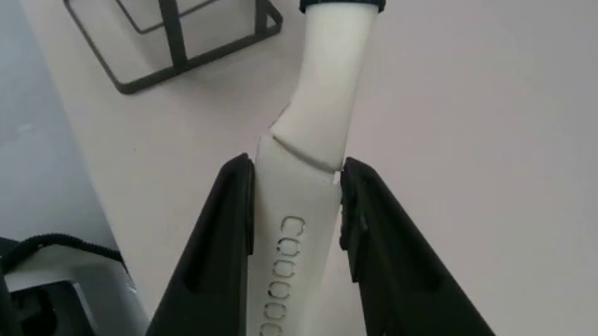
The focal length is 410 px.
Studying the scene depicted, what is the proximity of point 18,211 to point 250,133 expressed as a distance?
0.95m

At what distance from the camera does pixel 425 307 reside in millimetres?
74

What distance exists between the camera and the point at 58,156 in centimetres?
102.3

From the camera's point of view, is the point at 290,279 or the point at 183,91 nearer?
the point at 290,279

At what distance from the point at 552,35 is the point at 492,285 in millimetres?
245

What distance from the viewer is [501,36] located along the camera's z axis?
1.225 ft

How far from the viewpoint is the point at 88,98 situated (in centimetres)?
28.0

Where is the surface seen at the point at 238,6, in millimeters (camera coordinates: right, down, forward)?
(-52, -136, 344)

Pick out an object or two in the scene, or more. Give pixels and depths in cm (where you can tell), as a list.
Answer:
- dark wire rack (172, 6)
- handle (328, 69): 9.9 cm

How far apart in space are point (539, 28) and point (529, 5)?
2.6 cm

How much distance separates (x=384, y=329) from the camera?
7.9cm

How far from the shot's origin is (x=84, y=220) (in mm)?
965

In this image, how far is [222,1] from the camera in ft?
1.12

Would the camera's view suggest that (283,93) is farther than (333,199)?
Yes

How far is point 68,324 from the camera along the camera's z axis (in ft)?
2.21

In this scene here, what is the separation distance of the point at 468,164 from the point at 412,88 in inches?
2.93

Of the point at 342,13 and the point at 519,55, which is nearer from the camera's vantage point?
the point at 342,13

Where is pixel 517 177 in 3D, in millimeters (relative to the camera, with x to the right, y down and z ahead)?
(161, 8, 314)
